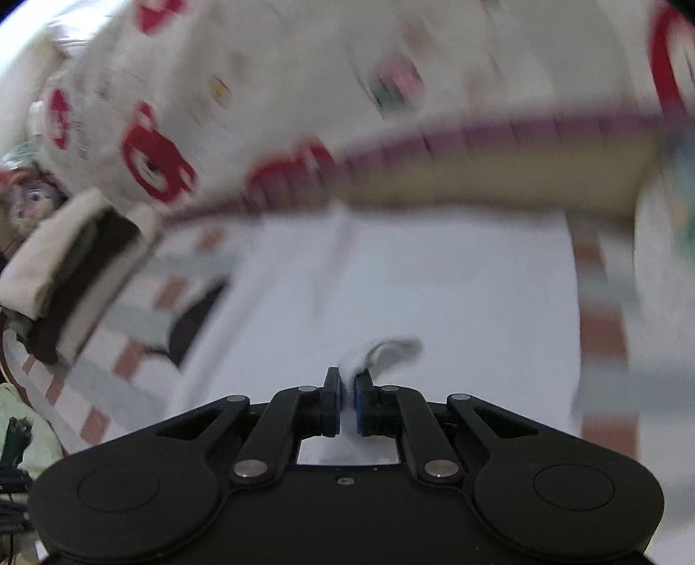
(1) How far are the point at (362,240) and the point at (319,150) from each other? I need it in centimeters. Roughly is fine. Number only.
Solution: 16
(2) Tell me if the point at (241,178) is farther away than the point at (473,297). (Y/N)
Solution: Y.
(3) What's the z-distance of the point at (362,240) from the camera? I need it in centimeters. Roughly is fine. Number only.
Solution: 45
(4) How far away does the point at (286,109) sit from the point where this was shot? I need it in centimeters. Roughly is fine. Number only.
Solution: 42
(5) What's the z-distance of the point at (319,150) from the camera? I need it in centimeters. Roughly is fine. Number only.
Solution: 46
(6) how far apart the point at (241,178) and the point at (191,59)
I need it in centimeters. Roughly is fine. Number only.
Solution: 25
(7) is the point at (454,127) further away than 73 cm from cam
(Y/N)
Solution: N.
(8) What distance is the point at (191,59) from the camera at? I need it in centimeters. Roughly is fine. Number only.
Solution: 38
